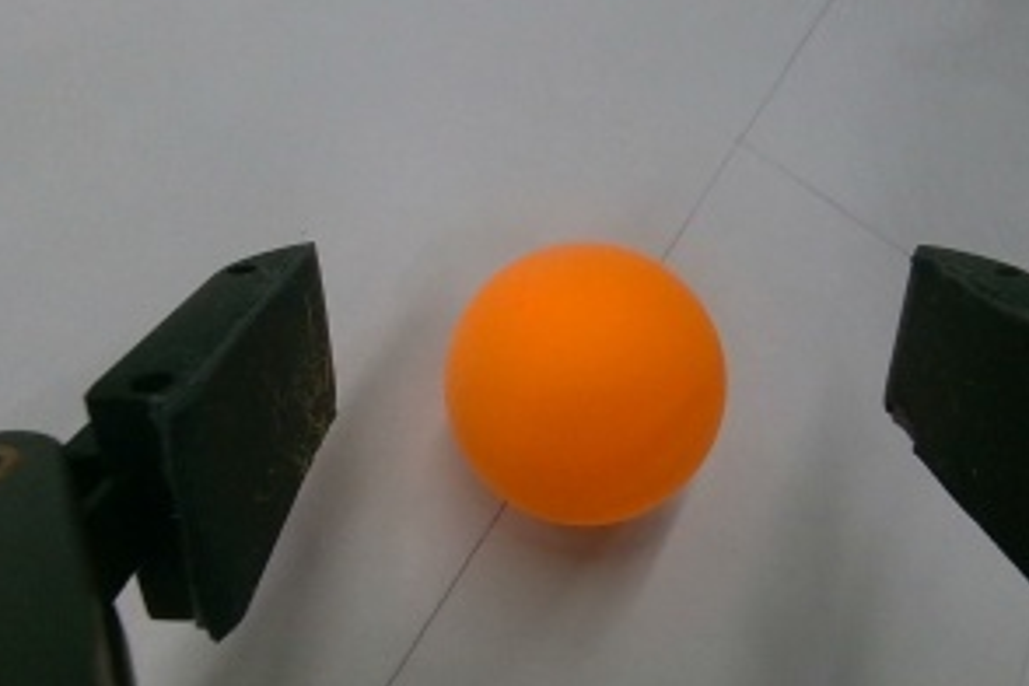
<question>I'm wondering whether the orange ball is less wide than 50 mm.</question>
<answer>yes</answer>
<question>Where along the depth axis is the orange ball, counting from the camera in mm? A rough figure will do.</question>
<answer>91</answer>
